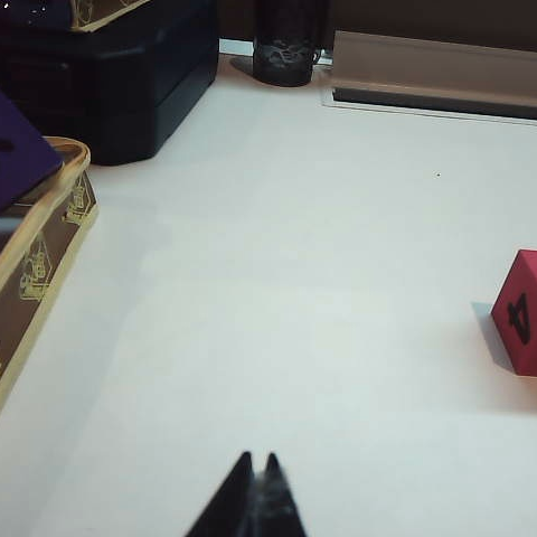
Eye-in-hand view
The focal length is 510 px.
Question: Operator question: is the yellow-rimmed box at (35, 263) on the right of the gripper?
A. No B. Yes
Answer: A

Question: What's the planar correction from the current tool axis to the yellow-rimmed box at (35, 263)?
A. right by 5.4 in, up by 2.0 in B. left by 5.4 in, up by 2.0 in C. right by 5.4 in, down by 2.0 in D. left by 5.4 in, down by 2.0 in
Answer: D

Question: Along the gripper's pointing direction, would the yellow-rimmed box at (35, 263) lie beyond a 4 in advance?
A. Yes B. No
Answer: A

